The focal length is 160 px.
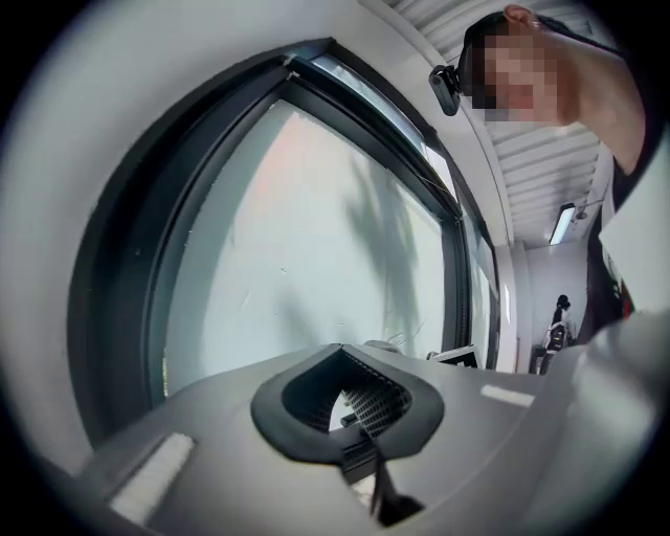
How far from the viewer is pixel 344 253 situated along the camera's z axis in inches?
12.59

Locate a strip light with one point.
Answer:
[561, 224]

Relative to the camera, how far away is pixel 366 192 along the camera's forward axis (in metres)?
0.39

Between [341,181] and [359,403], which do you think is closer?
[359,403]

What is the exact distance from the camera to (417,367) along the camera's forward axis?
6.7 cm

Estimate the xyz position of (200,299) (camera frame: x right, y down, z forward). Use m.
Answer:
(-0.182, 0.045, 0.173)

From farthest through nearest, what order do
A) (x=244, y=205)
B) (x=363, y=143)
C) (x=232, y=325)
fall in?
(x=363, y=143) > (x=244, y=205) > (x=232, y=325)

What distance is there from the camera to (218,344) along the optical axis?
0.18 m

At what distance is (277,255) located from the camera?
0.799 feet

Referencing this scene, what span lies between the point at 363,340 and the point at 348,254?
0.18 meters

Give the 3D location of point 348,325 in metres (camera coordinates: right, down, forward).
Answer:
(0.024, 0.115, 0.299)

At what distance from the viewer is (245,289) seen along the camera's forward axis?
210 millimetres

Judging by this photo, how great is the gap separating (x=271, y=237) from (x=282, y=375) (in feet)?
0.71

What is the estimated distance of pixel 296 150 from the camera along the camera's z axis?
0.29m

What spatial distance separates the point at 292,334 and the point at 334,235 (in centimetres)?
19.9

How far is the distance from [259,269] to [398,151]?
49.0 cm

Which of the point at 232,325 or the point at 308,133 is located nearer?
the point at 232,325

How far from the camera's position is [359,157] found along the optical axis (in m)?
0.40
